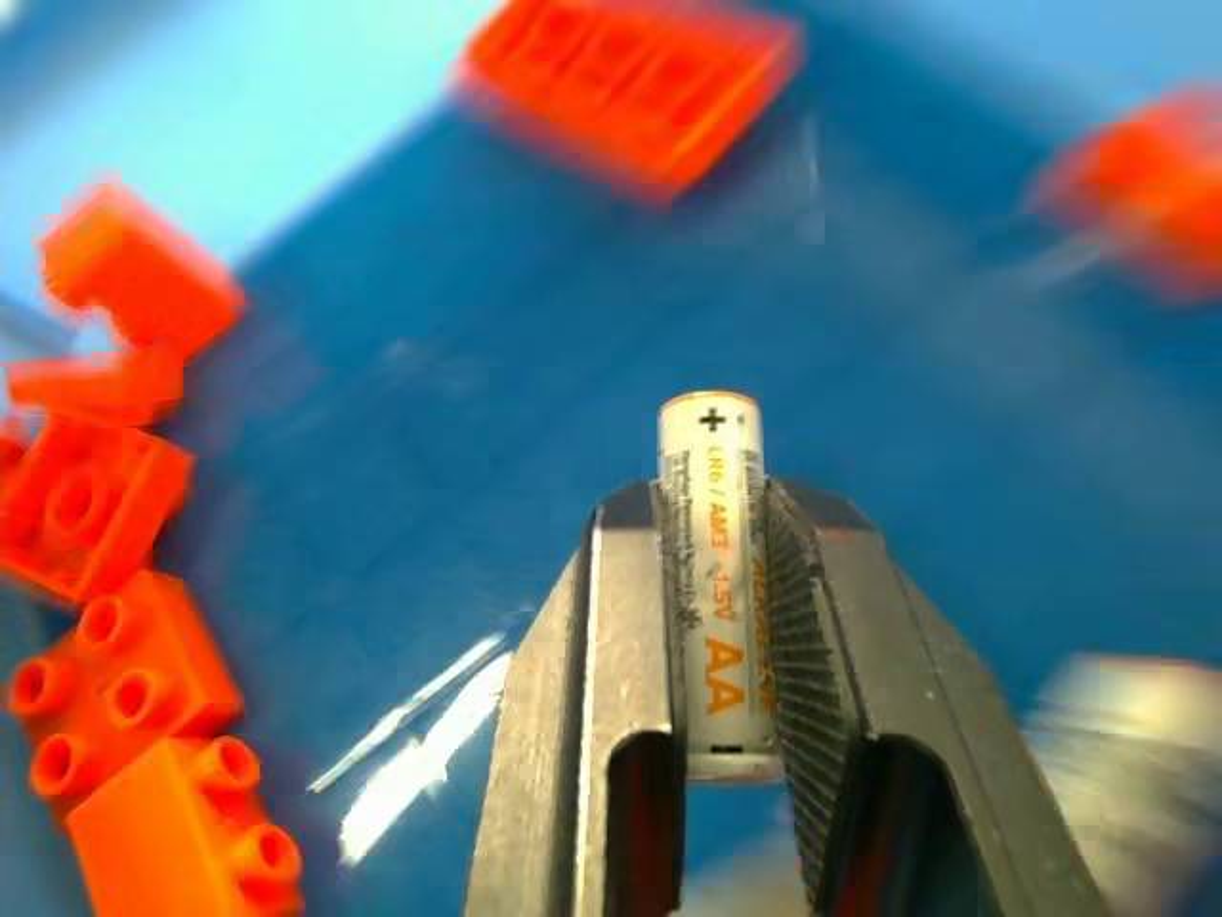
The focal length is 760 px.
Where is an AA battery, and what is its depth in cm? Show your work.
Pixel: (711, 574)
Endpoints: (708, 392), (726, 778)
Size in the image = sqrt((726 - 708)^2 + (778 - 392)^2) = 386 px
Actual size: about 4.7 cm
Depth = focal length * actual size / size in the image = 760 * 4.7 / 386 = 9.3 cm
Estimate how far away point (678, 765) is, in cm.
6.2
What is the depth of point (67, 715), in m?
0.130
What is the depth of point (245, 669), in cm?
13.4
